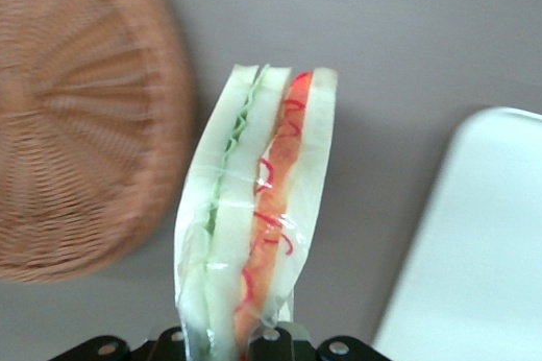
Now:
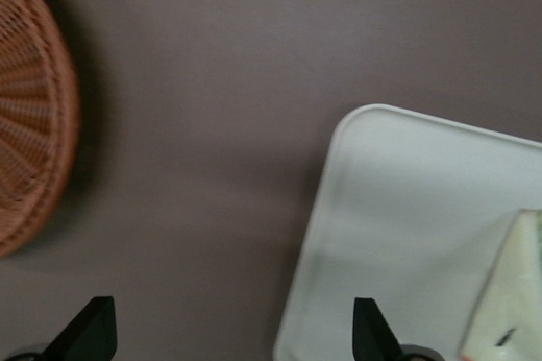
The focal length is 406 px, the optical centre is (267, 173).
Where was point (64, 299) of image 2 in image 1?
[147, 305]
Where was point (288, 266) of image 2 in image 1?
[390, 267]
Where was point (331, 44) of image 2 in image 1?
[457, 39]
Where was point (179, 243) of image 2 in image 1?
hidden
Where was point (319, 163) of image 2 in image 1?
[432, 164]
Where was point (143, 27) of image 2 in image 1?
[246, 18]
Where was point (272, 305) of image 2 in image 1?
[371, 305]
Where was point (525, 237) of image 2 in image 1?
out of view
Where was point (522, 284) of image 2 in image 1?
out of view
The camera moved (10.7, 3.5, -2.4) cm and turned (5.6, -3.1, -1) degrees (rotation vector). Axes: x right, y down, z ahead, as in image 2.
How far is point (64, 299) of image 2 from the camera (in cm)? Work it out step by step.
Same point in image 1: (147, 305)
Lens distortion: small
With the camera's turn undone = (147, 305) rotated by (-5.6, 3.1, 1) degrees = (164, 346)
Shift in x = 164 - 64 = 100 px
Pixels from centre = 164 - 267 = -103 px
Depth = (focal length * move right - pixels from centre * move ahead) / shift = (406 * 10.7 - (-103) * (-2.4)) / 100 = (4344.2 - 247.2) / 100 = 4097 / 100 = 41.0 cm
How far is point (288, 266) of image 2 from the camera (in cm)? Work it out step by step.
Same point in image 1: (390, 267)
Lens distortion: small
With the camera's turn undone = (390, 267) rotated by (-5.6, 3.1, 1) degrees = (416, 315)
Shift in x = 416 - 288 = 128 px
Pixels from centre = 416 - 267 = 149 px
Depth = (focal length * move right - pixels from centre * move ahead) / shift = (406 * 10.7 - 149 * (-2.4)) / 128 = (4344.2 - (-357.6)) / 128 = 4701.8 / 128 = 36.7 cm
